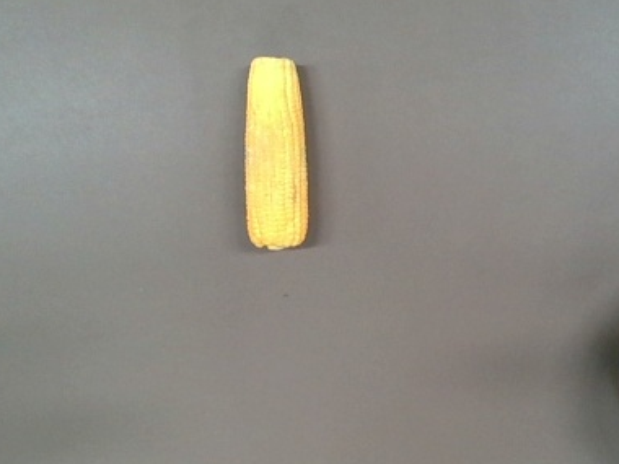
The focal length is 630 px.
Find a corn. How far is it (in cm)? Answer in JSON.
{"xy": [276, 148], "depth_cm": 51.0}
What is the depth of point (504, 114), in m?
0.543
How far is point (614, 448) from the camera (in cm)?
61.8
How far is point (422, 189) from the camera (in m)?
0.558
